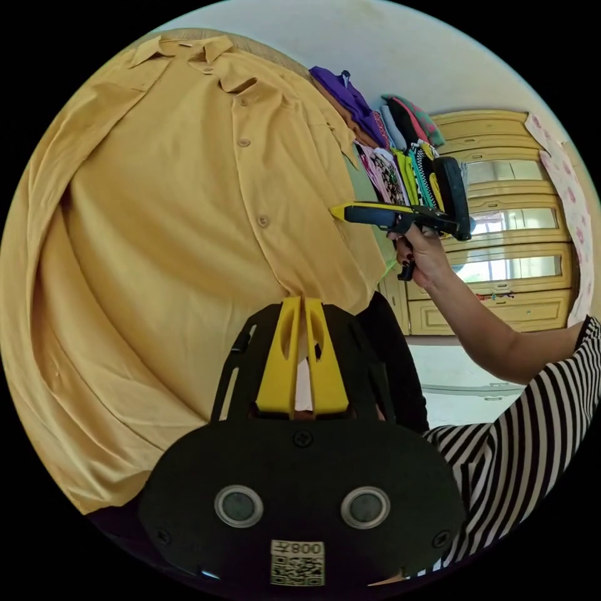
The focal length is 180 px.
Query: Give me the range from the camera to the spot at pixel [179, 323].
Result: 4.4 inches
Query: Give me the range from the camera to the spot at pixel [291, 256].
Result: 7.8 inches
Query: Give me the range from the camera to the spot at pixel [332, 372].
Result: 2.9 inches
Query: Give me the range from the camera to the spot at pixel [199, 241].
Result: 4.9 inches
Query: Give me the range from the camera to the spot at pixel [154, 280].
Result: 3.9 inches
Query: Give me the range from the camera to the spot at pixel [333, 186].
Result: 10.8 inches
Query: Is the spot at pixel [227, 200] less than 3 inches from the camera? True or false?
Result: False
